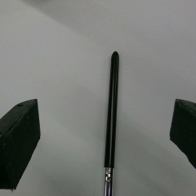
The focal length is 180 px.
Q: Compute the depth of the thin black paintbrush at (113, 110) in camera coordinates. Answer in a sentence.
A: It's roughly 146 mm from the lens.
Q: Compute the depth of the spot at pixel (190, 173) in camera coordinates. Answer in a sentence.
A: It's roughly 134 mm from the lens.
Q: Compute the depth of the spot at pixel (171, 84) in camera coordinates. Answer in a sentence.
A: It's roughly 159 mm from the lens.
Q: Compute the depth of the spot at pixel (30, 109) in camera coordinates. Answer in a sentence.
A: It's roughly 84 mm from the lens.
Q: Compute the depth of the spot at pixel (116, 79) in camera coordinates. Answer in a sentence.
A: It's roughly 156 mm from the lens.
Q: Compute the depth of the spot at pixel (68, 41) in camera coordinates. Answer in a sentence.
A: It's roughly 172 mm from the lens.
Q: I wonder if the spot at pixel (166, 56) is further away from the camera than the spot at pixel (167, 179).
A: yes
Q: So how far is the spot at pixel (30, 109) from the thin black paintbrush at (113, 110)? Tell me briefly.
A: ~77 mm
